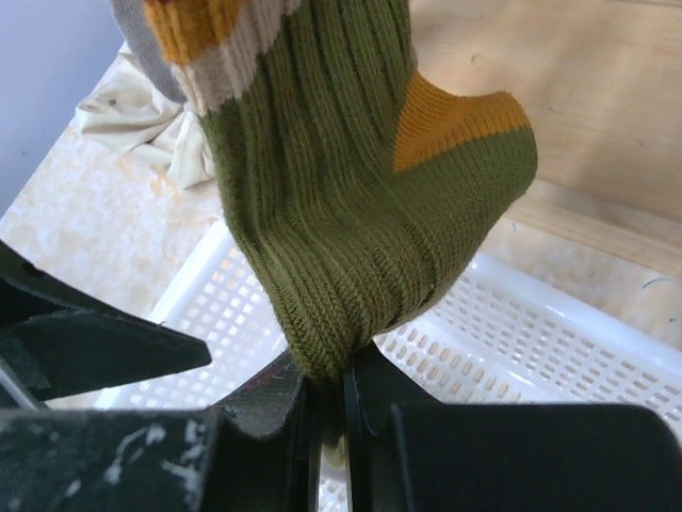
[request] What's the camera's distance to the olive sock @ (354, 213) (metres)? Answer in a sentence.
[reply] From the viewpoint of this photo, the olive sock @ (354, 213) is 0.11 metres away.
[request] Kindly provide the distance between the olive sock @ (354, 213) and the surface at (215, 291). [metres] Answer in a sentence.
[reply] distance from the olive sock @ (354, 213) to the surface at (215, 291) is roughly 0.25 metres
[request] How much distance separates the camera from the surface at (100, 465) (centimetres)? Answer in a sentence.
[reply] From the viewpoint of this photo, the surface at (100, 465) is 3 centimetres away.
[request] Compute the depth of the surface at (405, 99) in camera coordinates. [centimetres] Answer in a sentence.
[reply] The range from the camera to the surface at (405, 99) is 12 centimetres.
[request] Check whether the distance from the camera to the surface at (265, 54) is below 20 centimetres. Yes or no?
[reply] Yes
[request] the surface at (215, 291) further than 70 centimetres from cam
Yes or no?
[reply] No
